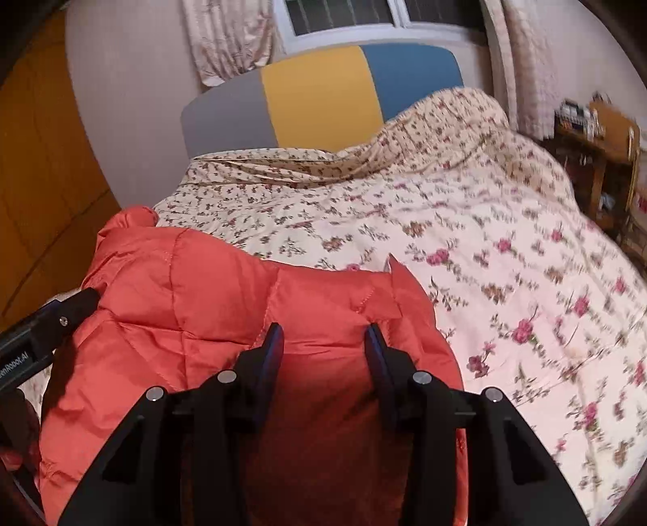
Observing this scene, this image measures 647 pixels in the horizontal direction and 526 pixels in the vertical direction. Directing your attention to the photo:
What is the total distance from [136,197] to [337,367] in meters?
1.773

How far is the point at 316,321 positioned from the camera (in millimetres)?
125

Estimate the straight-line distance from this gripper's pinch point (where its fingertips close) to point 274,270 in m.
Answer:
0.050

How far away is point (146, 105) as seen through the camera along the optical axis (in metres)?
0.868

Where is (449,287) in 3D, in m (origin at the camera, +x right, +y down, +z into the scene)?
(0.118, 0.015, 0.210)

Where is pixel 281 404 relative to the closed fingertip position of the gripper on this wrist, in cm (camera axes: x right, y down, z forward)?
(-1.9, 2.2, -3.3)

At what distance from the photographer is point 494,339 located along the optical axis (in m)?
0.160

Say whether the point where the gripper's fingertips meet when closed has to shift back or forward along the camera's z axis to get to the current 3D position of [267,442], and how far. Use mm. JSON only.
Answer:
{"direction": "back", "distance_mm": 47}

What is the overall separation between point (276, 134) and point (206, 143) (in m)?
0.287

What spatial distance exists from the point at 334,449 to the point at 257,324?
0.074 meters

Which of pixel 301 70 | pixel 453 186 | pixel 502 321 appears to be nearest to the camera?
pixel 502 321

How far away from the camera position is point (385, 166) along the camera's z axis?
29.89 inches

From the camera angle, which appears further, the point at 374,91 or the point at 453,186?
the point at 374,91

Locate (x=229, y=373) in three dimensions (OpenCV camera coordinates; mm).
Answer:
(-32, 35, 75)

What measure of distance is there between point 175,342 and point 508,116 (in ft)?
4.405

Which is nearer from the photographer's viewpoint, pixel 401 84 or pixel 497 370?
pixel 497 370

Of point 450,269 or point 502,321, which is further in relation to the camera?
point 450,269

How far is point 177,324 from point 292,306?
62 millimetres

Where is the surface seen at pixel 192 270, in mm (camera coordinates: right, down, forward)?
(-69, -1, 118)

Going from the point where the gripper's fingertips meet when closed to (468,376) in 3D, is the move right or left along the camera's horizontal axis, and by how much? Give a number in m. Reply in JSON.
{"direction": "right", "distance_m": 0.106}

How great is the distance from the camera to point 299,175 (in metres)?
0.782

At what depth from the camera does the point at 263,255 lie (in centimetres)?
31.1

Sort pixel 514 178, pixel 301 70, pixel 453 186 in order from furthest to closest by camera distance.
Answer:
1. pixel 301 70
2. pixel 514 178
3. pixel 453 186

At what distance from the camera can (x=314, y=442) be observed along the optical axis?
0.277ft

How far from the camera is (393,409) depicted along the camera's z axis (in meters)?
0.067

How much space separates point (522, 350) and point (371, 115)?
826 millimetres

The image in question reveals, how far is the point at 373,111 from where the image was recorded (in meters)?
0.712
